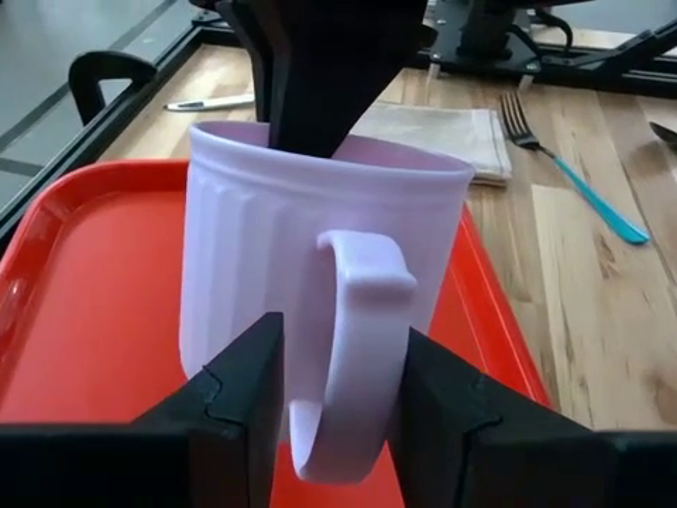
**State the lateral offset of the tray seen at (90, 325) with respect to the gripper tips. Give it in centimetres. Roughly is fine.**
15 cm left.

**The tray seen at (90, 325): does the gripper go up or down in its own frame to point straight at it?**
Down.

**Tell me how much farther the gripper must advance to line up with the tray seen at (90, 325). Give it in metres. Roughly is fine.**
About 0.19 m.

